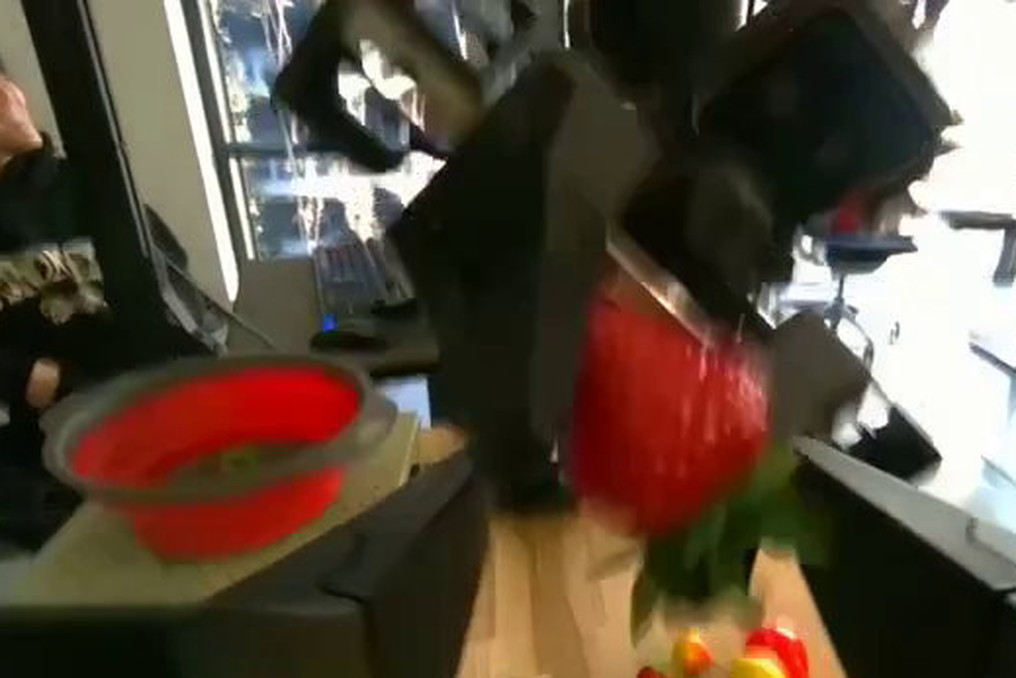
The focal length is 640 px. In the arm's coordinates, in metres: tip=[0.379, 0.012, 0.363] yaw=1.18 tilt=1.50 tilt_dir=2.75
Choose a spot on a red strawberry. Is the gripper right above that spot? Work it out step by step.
Red strawberry: pixel (666, 430)
Going straight down, the gripper lands at: (646, 460)
Offset right in the picture: about 0.001 m
Offset up in the picture: about -0.010 m (measured parallel to the ground, though from here the point appears above the landing spot)
Picture right, in the arm's axes = (cos(yaw), sin(yaw)) = (cos(1.18), sin(1.18)) = (0.381, 0.925)
Picture up, in the arm's axes = (-sin(yaw), cos(yaw)) = (-0.925, 0.381)
Move = offset right * picture right + offset up * picture up = 0.001 * (0.381, 0.925) + (-0.010) * (-0.925, 0.381) = (0.010, -0.003) m
Goal = tip + move = (0.379, 0.012) + (0.010, -0.003) = (0.389, 0.009) m
Distance to move = sqrt(0.010^2 + (-0.003)^2) = 0.010 m
Lined up (within 0.02 m)? 0.010 < 0.02, so yes
